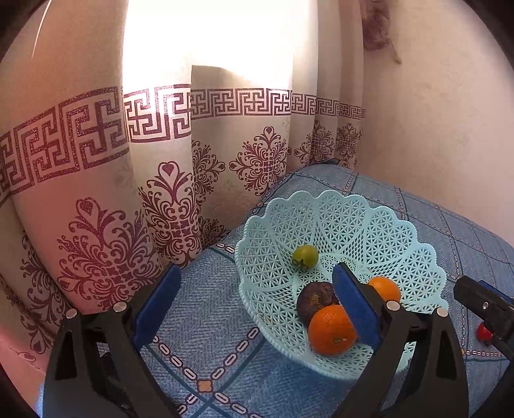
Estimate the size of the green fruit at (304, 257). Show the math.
Real size ≈ 2.7 cm
Edges: (299, 267), (312, 245)
Size in pixels = √((312 − 299)² + (267 − 245)²) = 26 px
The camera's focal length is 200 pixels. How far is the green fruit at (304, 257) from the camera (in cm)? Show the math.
Distance from the camera = focal length × real size ÷ size in pixels = 200 × 2.7 ÷ 26 = 20.8 cm
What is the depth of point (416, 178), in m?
0.806
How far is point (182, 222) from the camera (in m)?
0.201
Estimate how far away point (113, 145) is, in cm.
10.1
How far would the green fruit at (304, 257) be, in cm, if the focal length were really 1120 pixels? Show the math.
Distance from the camera = focal length × real size ÷ size in pixels = 1120 × 2.7 ÷ 26 = 116.3 cm
